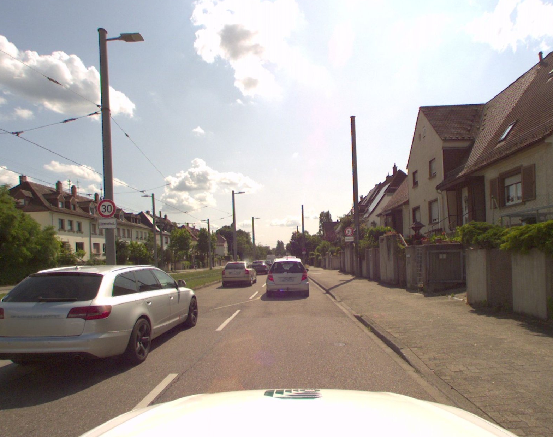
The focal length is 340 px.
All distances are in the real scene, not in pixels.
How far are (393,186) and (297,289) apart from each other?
31313 mm

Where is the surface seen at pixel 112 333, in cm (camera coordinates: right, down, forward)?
(-212, 148, 438)

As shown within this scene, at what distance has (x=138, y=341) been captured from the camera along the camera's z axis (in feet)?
16.5

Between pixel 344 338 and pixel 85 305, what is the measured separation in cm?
433

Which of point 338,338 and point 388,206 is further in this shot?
point 388,206

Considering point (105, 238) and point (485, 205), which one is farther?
point (105, 238)

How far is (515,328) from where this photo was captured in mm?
5859

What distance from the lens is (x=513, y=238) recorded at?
7.08m

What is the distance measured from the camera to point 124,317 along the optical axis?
15.2 ft

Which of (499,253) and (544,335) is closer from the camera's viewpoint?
(544,335)

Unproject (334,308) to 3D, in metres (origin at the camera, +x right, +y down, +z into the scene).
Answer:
(1.80, 2.75, 10.30)

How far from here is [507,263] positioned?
7636 mm

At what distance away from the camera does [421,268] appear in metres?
13.0

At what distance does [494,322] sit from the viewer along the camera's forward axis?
6481 mm

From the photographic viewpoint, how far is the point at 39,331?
3959 mm

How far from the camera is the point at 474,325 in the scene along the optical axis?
6406 mm

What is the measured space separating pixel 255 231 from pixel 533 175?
162ft

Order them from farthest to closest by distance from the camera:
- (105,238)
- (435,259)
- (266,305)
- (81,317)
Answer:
(105,238) > (435,259) > (266,305) > (81,317)

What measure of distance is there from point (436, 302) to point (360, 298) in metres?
2.90

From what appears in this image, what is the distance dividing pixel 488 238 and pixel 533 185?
668 centimetres

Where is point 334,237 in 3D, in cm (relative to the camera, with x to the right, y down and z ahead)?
(1074, 356, 6264)

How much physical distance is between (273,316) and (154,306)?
3842 mm

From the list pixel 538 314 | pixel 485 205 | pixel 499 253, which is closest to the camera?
pixel 538 314
